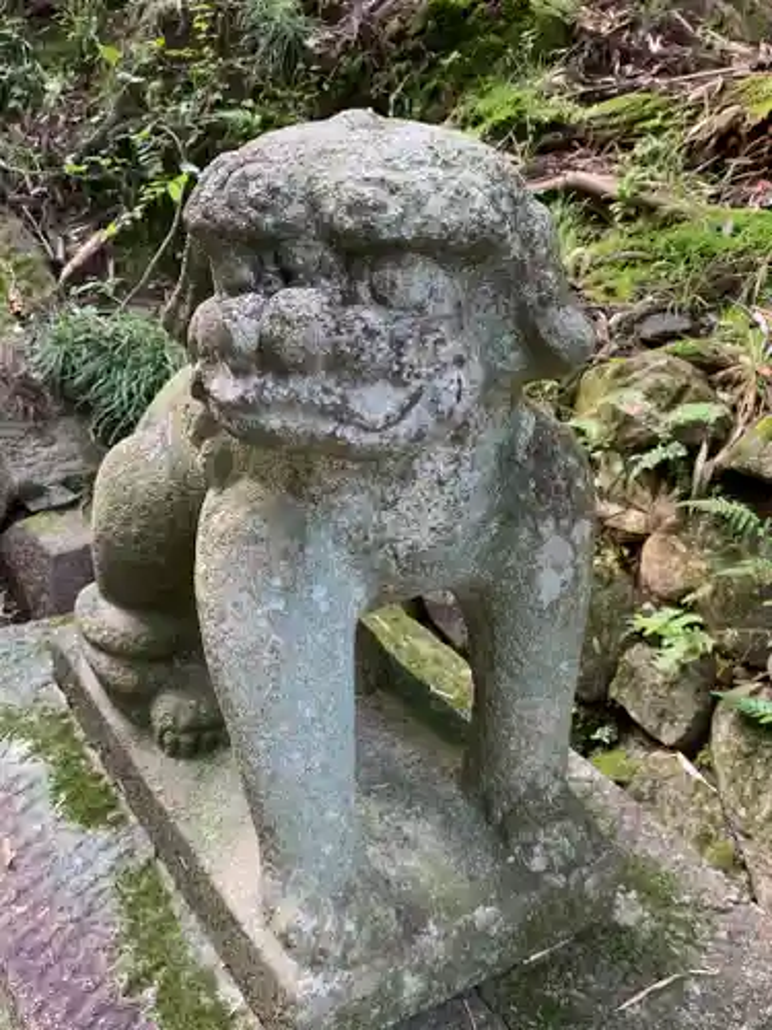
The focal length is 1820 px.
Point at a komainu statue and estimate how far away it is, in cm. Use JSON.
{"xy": [355, 495], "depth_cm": 124.2}
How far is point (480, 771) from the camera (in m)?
1.421
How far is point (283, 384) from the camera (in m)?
1.158
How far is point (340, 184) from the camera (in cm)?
113.4
